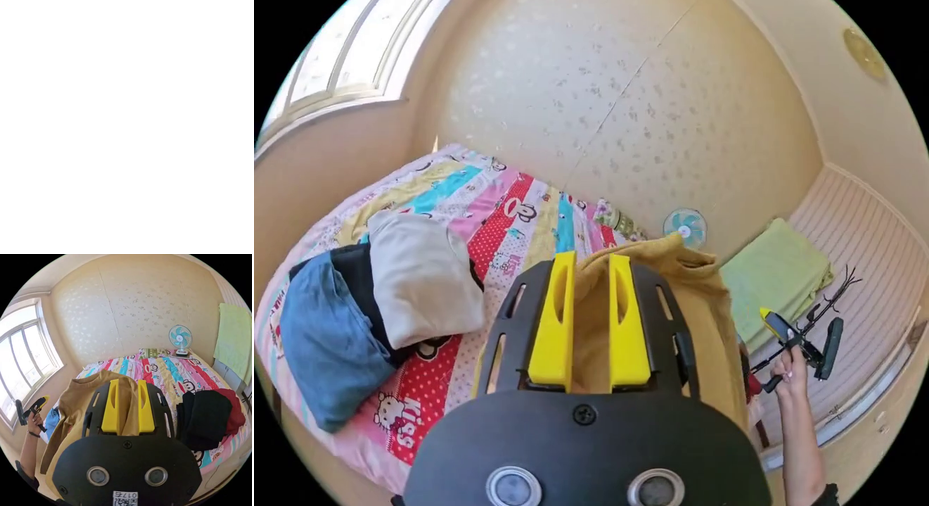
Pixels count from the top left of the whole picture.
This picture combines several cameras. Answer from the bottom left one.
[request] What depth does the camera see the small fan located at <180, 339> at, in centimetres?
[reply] 101.7 centimetres.
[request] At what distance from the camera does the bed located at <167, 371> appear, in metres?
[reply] 0.927 metres.
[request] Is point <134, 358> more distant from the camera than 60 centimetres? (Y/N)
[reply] Y.
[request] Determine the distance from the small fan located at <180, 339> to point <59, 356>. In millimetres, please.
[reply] 2538 millimetres.
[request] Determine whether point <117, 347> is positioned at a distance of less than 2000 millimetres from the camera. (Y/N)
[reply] Y.
